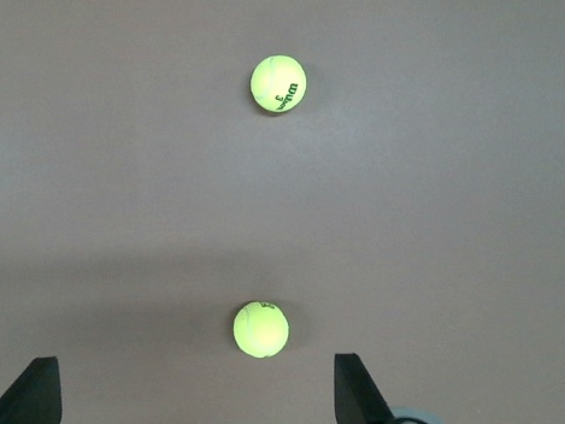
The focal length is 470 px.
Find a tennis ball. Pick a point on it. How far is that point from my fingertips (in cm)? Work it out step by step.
Where the fingertips would meet: at (197, 363), depth ≈ 16.4 cm
Tennis ball: at (277, 83), depth ≈ 55.5 cm
Ahead = object depth - fingertip depth = 55.5 - 16.4 = 39.1 cm
Right of the fingertips ≈ 7.0 cm
Down from the fingertips ≈ -19.0 cm
Straight-line distance = √(ahead² + right² + down²) = √(39.1² + 7.0² + (-19.0)²) = 44.0 cm
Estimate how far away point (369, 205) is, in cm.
60.0
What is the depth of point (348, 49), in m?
0.595
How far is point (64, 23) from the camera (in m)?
0.609
